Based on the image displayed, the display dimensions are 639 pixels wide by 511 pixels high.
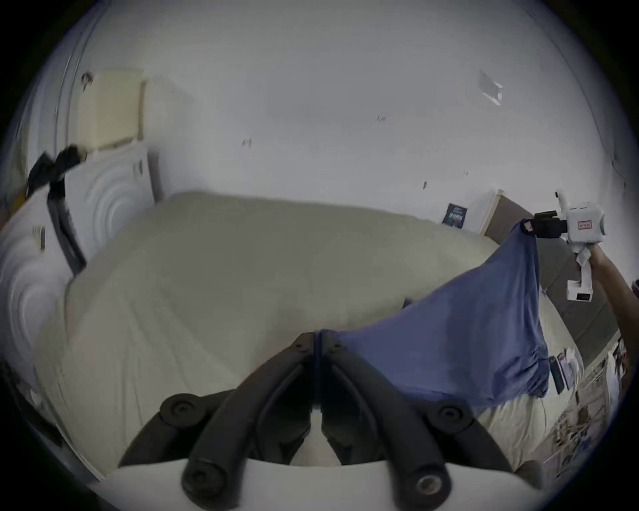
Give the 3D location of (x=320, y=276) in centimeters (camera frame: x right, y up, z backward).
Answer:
(0.3, -5.0, -46.1)

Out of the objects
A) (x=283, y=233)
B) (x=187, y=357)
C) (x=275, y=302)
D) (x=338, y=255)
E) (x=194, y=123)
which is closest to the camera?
(x=187, y=357)

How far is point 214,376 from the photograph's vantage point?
23.2 centimetres

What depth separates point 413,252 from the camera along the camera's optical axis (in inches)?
24.53

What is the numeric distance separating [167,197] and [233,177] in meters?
0.531

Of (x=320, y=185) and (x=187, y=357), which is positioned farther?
(x=320, y=185)

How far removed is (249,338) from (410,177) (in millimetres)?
1028

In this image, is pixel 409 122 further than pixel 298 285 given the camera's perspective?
Yes

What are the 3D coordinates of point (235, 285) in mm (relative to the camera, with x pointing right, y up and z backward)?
(-189, -65, -396)

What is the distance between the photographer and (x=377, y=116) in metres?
0.717

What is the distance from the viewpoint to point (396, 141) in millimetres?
787

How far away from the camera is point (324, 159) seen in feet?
2.795

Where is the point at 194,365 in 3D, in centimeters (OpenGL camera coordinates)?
(-21.1, -18.3, -23.7)

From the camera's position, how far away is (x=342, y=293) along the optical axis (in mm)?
425

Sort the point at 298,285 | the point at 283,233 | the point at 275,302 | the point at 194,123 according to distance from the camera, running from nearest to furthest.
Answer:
the point at 275,302 → the point at 298,285 → the point at 283,233 → the point at 194,123

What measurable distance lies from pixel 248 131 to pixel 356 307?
926 mm

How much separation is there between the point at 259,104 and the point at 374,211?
0.797 m

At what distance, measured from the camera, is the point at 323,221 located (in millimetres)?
733

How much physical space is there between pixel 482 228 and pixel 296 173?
1.302m

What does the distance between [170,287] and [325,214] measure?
0.637 metres

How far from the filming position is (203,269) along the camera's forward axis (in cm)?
41.6

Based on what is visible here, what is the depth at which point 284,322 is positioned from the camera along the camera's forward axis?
34.1 cm
